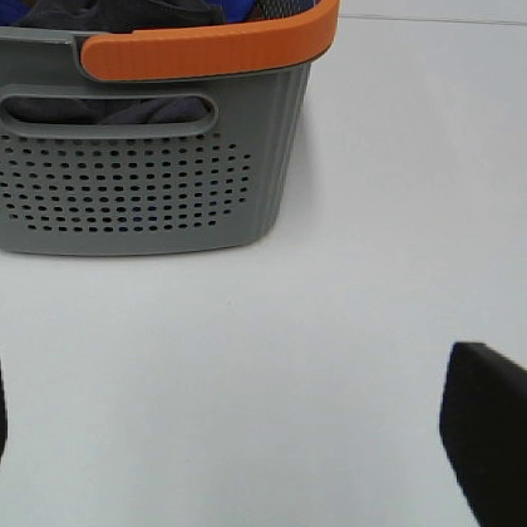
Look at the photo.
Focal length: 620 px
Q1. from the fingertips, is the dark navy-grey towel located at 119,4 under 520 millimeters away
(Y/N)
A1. Y

